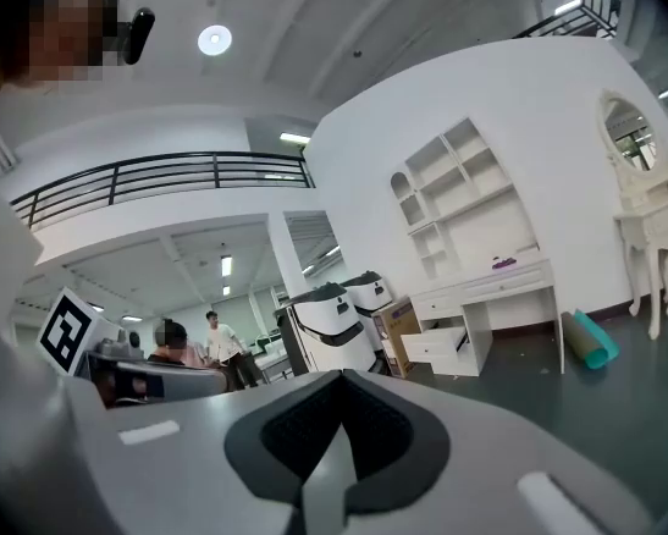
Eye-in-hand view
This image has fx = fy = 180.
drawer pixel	<439, 348>
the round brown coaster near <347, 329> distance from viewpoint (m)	Not in frame
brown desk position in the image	Not in view
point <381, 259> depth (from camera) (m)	2.26
